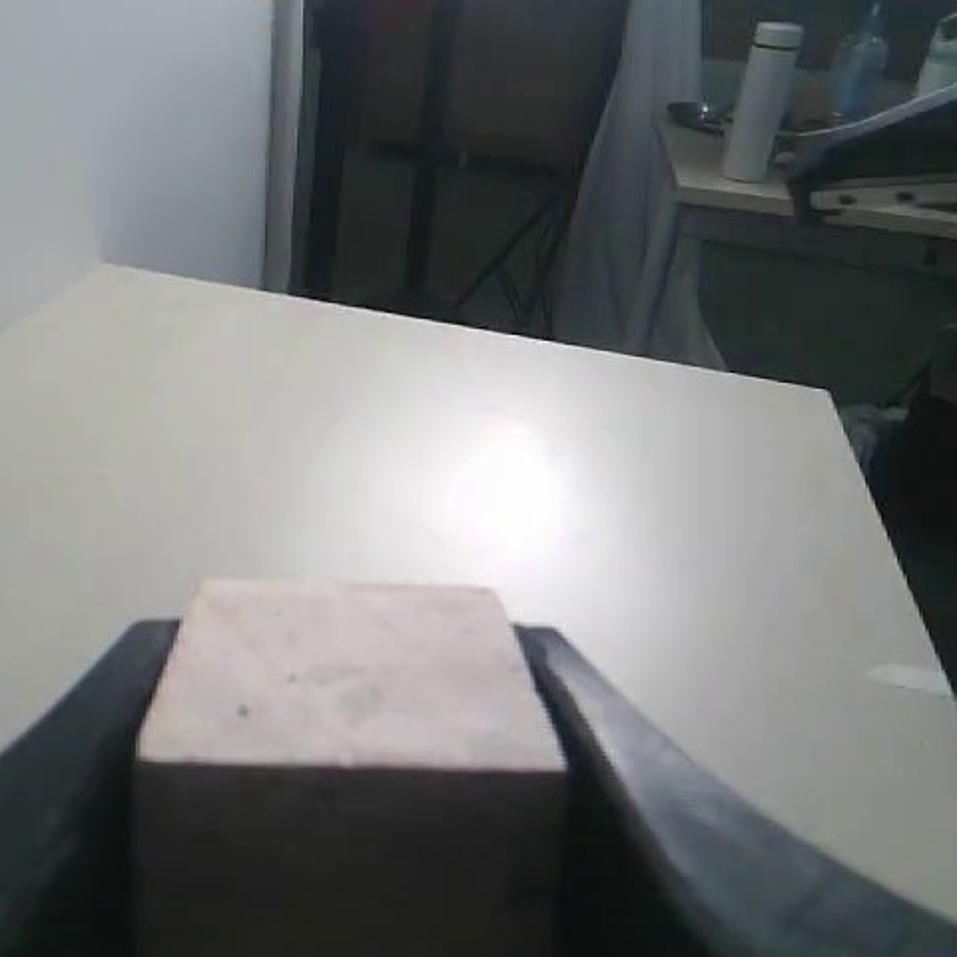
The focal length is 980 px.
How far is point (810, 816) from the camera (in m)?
0.46
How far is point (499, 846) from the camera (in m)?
0.07
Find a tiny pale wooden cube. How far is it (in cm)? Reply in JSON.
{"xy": [349, 766], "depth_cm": 8.3}
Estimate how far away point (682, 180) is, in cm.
154.9
